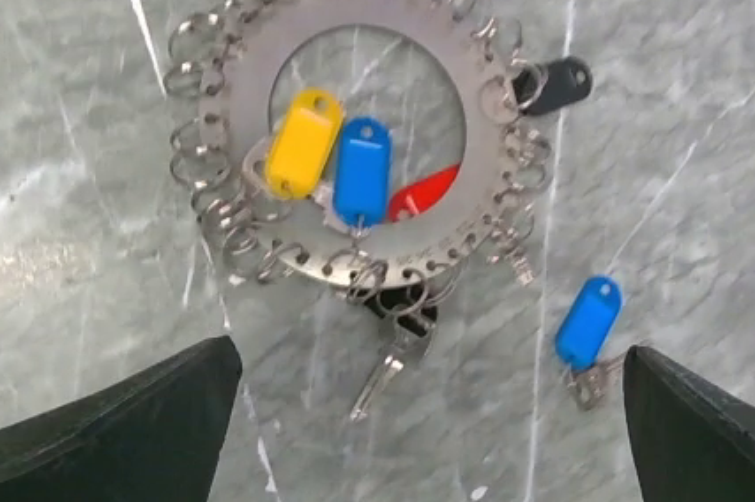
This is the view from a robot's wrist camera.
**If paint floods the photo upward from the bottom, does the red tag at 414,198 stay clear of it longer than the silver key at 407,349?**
yes

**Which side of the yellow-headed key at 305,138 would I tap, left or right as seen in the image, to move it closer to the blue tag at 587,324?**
left

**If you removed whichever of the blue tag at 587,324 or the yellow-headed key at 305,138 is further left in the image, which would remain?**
the blue tag

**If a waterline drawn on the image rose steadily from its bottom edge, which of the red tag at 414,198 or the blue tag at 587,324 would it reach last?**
the red tag

